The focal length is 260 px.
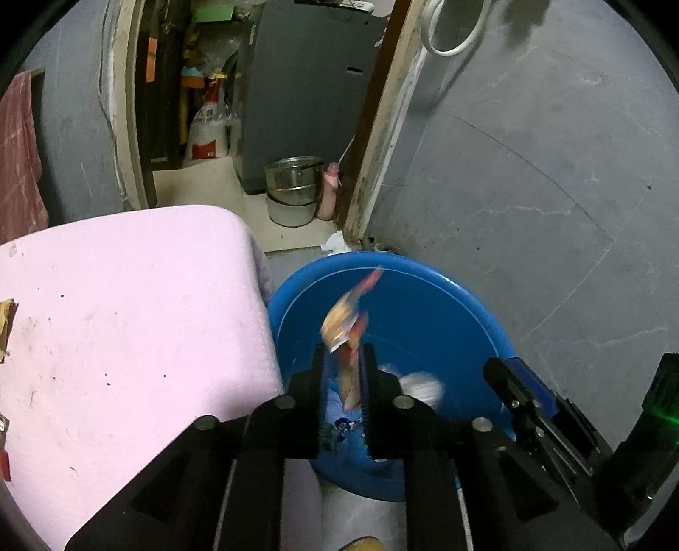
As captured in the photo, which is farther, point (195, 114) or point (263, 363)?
point (195, 114)

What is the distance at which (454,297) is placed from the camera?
288 millimetres

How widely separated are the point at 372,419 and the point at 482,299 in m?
0.625

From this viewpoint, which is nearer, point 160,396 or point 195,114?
point 160,396

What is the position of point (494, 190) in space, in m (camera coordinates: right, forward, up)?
(0.358, 0.503, 0.225)

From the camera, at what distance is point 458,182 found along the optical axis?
59.5cm

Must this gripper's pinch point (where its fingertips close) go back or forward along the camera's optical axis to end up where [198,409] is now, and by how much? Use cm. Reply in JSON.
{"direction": "back", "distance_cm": 4.1}

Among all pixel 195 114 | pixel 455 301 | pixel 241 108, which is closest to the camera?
pixel 455 301

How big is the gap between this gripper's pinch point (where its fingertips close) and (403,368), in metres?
0.275

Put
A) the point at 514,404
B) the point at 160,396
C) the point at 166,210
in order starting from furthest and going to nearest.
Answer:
the point at 166,210 > the point at 514,404 > the point at 160,396

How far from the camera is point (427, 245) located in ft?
2.489

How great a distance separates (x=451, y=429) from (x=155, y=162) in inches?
62.83

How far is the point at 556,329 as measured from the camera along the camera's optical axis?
0.403 meters

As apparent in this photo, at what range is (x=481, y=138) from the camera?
49.2cm

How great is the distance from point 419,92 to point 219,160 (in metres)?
1.147

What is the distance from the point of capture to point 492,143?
46.7 cm

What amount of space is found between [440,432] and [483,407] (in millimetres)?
235

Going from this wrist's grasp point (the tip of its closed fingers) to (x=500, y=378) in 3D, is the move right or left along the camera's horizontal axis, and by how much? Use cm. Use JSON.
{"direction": "right", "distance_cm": 9.7}

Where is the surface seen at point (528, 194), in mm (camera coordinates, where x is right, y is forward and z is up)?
(399, 421, 194)

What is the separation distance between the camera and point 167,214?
0.164 m

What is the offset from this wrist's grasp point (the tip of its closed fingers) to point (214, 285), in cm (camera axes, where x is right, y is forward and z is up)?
(-7.1, 0.4, 3.5)

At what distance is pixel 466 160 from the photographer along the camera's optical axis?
55.6 cm

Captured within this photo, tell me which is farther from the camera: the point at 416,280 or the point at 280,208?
the point at 280,208

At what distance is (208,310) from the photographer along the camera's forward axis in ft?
0.403

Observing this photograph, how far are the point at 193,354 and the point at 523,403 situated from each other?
17.5 cm

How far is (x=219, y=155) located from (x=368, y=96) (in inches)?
40.11

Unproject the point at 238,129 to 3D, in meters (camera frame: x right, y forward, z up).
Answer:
(-0.448, 0.921, 0.684)
